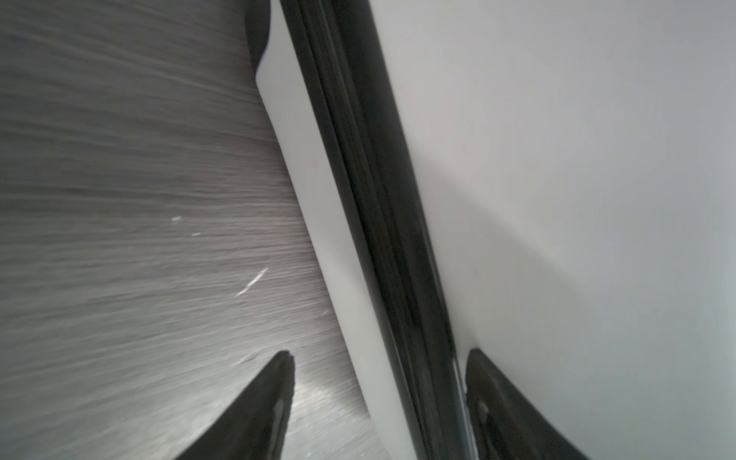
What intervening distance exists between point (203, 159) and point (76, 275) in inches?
3.09

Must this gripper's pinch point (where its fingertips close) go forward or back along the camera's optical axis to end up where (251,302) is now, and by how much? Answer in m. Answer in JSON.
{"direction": "forward", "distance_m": 0.078}

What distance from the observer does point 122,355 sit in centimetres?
13.4

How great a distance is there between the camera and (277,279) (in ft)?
0.600

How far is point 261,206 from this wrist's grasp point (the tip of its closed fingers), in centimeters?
12.8

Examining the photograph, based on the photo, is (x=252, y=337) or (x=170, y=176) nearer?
(x=170, y=176)

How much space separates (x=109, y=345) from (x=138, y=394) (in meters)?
0.029

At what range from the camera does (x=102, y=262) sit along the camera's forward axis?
0.130 meters

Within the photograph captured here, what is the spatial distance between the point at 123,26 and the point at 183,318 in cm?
15.1

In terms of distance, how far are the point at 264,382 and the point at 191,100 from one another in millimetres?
155

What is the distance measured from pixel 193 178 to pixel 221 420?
13.2 cm

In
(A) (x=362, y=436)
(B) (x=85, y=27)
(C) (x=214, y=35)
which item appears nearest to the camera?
(B) (x=85, y=27)

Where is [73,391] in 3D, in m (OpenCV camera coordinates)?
(-0.145, 0.077, 0.124)

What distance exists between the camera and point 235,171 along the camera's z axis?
0.167 meters

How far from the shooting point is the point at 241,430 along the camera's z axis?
0.068 metres

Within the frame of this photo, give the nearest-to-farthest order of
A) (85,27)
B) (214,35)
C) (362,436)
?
1. (85,27)
2. (214,35)
3. (362,436)

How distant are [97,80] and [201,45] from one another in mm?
56

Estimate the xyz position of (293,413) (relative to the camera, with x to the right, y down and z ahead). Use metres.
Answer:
(-0.061, 0.132, 0.189)

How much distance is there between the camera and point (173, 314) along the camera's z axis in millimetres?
147

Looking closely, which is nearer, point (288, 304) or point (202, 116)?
point (202, 116)

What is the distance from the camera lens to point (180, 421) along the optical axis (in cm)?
14.9

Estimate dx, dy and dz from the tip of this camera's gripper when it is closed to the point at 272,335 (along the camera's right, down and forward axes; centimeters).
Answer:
(-7.2, 2.4, 8.6)

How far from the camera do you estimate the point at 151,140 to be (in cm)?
14.2

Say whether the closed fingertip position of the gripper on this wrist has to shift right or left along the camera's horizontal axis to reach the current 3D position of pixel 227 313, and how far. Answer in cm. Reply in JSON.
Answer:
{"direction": "left", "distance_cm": 9.3}

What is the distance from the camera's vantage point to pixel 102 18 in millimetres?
131

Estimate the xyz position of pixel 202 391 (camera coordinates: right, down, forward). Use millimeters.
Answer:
(-104, 96, 155)

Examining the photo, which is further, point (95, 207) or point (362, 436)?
point (362, 436)
